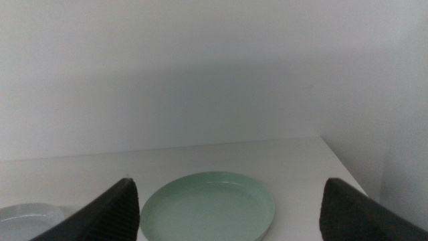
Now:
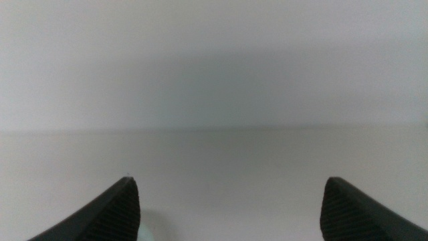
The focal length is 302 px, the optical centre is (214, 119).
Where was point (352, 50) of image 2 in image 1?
[253, 62]
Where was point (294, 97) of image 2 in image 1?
[213, 107]
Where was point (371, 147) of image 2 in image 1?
[279, 148]
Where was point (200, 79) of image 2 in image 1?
[129, 89]
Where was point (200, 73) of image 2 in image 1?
[129, 82]
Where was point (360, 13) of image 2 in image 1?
[255, 31]
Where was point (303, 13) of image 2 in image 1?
[213, 30]
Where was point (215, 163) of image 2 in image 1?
[137, 166]
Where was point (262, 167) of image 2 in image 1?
[183, 165]
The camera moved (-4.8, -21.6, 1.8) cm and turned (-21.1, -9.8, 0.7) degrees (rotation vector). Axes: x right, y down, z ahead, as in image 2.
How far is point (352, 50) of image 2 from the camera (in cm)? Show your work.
Same point in image 1: (253, 62)
Lens distortion: small
Corrected for the turn = (253, 62) rotated by (21.1, 9.8, -0.7) degrees = (317, -75)
Disparity in y = -75 - 50 = -125 px
Pixels from centre = -75 - 119 = -194 px
Depth = (focal length · move down - pixels from centre · move ahead) / disparity = (302 · (-21.6) - (-194) · 1.8) / (-125) = (-6523.2 - (-349.2)) / (-125) = -6174 / (-125) = 49.4 cm
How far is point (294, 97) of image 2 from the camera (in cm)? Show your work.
Same point in image 1: (213, 107)
Lens distortion: small
Corrected for the turn = (213, 107) rotated by (21.1, 9.8, -0.7) degrees = (267, -13)
Disparity in y = -13 - 97 = -110 px
Pixels from centre = -13 - 119 = -132 px
Depth = (focal length · move down - pixels from centre · move ahead) / disparity = (302 · (-21.6) - (-132) · 1.8) / (-110) = (-6523.2 - (-237.6)) / (-110) = -6285.6 / (-110) = 57.1 cm
